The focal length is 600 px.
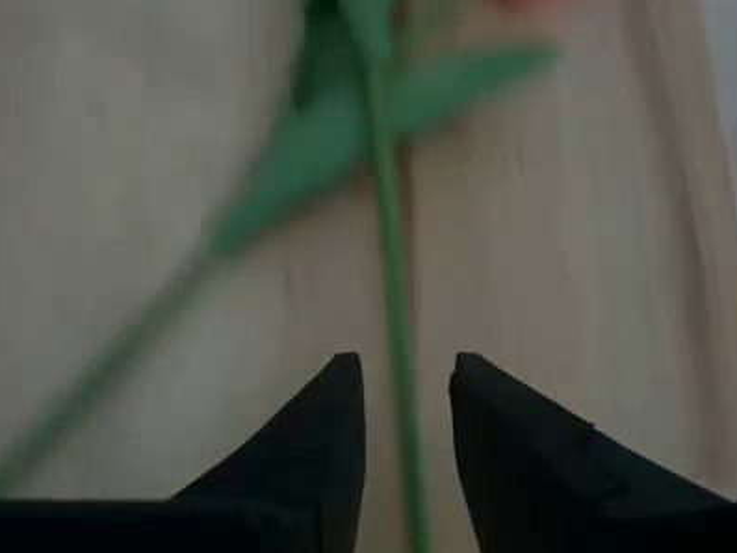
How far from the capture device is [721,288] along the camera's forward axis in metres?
0.160

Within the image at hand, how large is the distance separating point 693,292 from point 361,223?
8.9cm

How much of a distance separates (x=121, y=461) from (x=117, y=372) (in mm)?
19

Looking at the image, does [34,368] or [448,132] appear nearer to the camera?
[34,368]

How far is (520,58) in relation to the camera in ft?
0.513

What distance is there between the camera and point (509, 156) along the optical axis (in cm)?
16.1

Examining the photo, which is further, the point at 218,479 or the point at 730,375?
the point at 730,375

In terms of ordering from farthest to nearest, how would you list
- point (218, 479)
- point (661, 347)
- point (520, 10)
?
point (520, 10) → point (661, 347) → point (218, 479)

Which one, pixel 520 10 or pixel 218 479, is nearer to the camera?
pixel 218 479

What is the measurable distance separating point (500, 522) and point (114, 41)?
0.477 feet

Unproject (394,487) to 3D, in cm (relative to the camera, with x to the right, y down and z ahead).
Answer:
(0.6, 4.8, 13.5)

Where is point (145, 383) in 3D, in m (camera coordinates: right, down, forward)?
(-0.050, 0.024, 0.133)

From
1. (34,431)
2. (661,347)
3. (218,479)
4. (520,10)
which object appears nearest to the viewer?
(218,479)

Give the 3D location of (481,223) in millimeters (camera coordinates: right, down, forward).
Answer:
(29, -14, 155)

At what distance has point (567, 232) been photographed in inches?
6.20

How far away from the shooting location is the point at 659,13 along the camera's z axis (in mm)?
181

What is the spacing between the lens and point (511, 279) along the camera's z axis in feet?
0.499

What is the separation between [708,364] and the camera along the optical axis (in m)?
0.154

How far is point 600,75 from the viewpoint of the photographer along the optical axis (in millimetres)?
172

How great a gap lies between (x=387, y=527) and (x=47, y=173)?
0.115 m

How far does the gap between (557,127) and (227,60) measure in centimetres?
9.1

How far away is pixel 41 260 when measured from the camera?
0.137 metres

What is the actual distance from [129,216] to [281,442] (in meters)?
0.093
